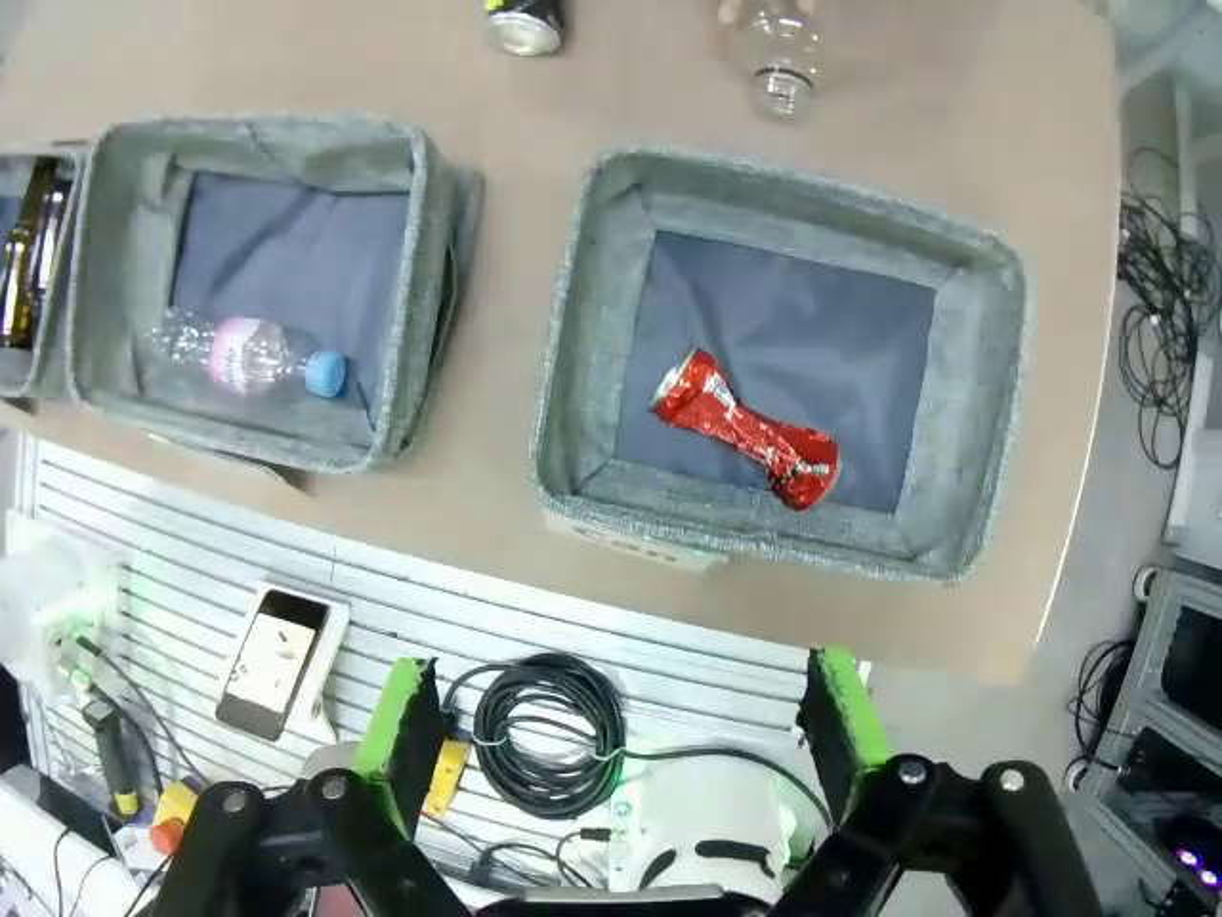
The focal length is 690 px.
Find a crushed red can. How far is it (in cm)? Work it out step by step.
Location: (694, 400)
Edges: (666, 373), (831, 487)
Size in the image = sqrt((831 - 666)^2 + (487 - 373)^2) = 201 px
Physical size ≈ 12.4 cm
Distance from the camera = focal length * physical size / size in the image = 690 * 12.4 / 201 = 42.6 cm
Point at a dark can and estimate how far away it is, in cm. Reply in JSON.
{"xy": [527, 27], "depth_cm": 40.7}
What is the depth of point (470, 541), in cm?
48.5
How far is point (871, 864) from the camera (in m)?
0.077
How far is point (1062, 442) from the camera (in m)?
0.445
